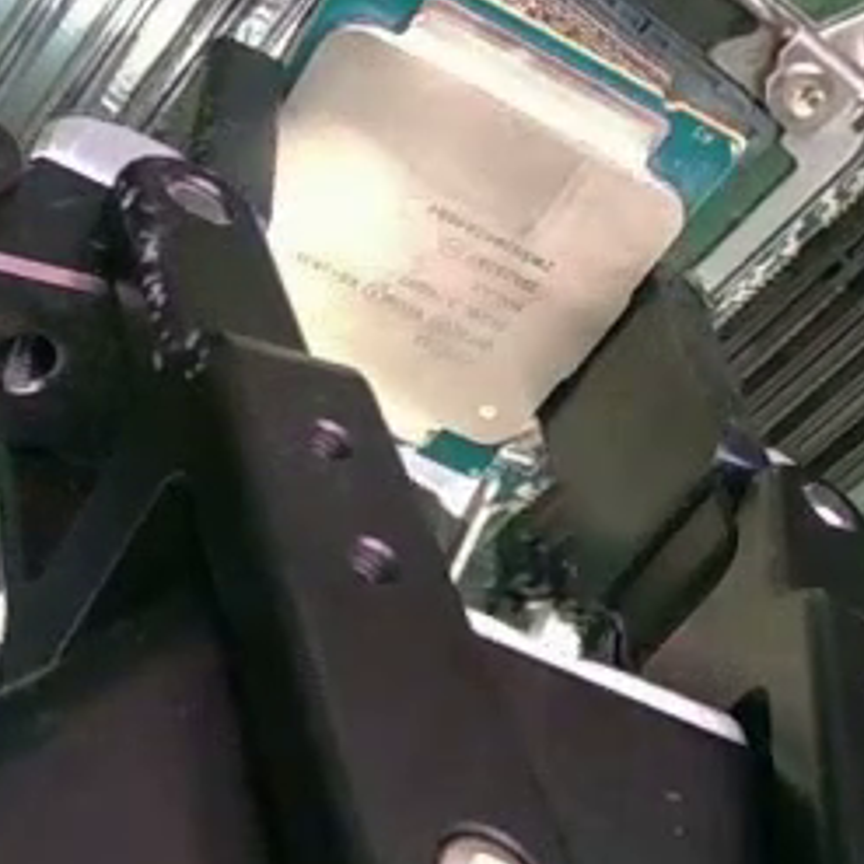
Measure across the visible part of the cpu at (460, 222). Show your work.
Physical size ≈ 4.2 cm
Endpoints: (282, 127), (624, 310)
Size in pixels = √((624 - 282)² + (310 - 127)²) = 388 px
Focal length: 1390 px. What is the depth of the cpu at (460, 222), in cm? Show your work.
Depth = focal length × physical size / size in pixels = 1390 × 4.2 / 388 = 15.0 cm
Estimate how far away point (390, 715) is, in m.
0.068
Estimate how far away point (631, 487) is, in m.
0.136
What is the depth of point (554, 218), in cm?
14.2
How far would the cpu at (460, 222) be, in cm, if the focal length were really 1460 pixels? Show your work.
Depth = focal length × physical size / size in pixels = 1460 × 4.2 / 388 = 15.8 cm
